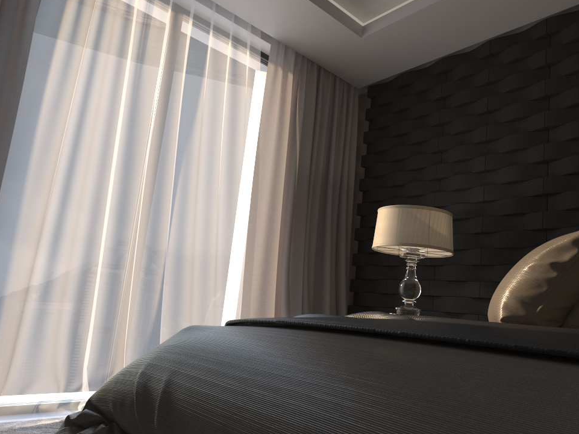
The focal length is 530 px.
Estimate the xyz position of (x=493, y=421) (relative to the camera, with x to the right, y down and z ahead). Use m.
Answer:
(0.24, 0.24, 0.61)

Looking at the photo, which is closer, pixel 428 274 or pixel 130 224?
pixel 130 224

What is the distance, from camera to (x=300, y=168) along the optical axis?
3909 millimetres

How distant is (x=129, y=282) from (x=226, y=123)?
122cm

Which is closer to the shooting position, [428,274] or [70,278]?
[70,278]

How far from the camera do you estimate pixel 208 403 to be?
105 centimetres

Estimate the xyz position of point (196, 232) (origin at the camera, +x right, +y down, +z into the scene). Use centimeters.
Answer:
(-56, 10, 335)

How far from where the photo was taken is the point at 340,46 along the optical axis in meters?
3.76

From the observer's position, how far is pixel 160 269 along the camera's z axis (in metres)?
3.10

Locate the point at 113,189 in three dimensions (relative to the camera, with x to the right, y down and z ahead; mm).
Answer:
(-954, -153, 3041)

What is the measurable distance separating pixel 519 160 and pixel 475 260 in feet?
2.18

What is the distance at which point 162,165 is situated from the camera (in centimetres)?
318

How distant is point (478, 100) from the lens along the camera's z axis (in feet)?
11.0

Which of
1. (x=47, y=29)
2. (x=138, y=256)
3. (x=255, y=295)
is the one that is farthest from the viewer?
(x=255, y=295)

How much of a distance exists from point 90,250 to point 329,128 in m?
2.09

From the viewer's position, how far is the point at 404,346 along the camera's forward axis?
95 centimetres

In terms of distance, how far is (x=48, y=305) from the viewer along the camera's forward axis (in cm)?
274

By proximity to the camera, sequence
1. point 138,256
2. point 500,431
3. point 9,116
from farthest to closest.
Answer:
point 138,256 → point 9,116 → point 500,431

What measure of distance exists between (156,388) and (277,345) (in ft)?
1.09

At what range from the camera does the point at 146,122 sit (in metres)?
3.08

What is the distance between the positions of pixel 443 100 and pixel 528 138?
820 millimetres

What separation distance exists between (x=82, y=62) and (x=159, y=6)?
0.59m

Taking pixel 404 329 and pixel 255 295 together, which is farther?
pixel 255 295
